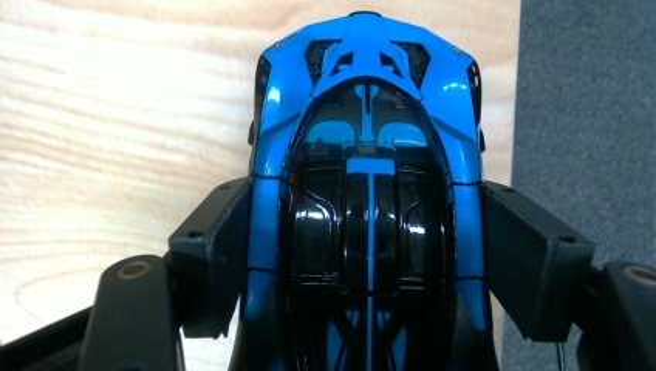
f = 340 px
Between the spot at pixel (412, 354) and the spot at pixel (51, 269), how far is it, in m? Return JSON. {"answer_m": 0.125}
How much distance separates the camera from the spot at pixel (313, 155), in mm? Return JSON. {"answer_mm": 88}
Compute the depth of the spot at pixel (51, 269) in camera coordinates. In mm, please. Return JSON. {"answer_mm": 118}
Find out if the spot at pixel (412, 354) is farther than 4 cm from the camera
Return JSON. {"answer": true}
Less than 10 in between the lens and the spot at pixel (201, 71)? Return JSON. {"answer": true}
